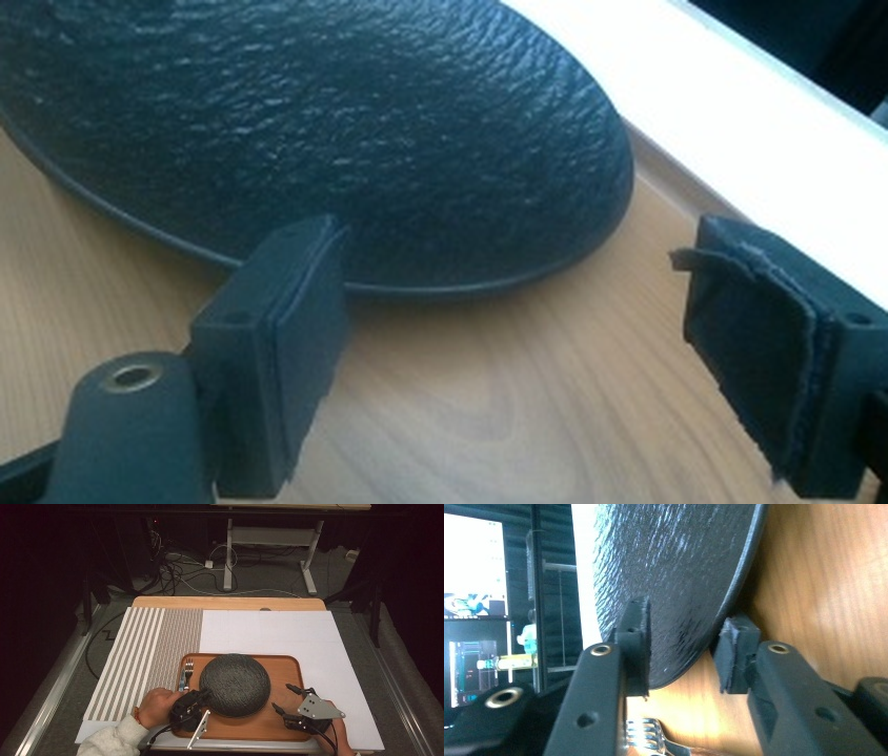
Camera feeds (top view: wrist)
Please tell me the depth of the surface at [473, 78] as seen from the camera.
Answer: ~23.5 centimeters
Work out how far the surface at [701, 475] is from the camera's viewpoint.
Answer: ~15.9 centimeters
How far is the surface at [61, 206] from where the picture was taken?
Answer: ~16.2 centimeters
I'd like to know which is nearer the camera: the surface at [870, 392] or the surface at [292, 10].
Answer: The surface at [870, 392]
The surface at [60, 142]: less than 10 centimeters from camera?
Answer: No
depth from camera for the surface at [50, 92]
Answer: ~16.7 centimeters
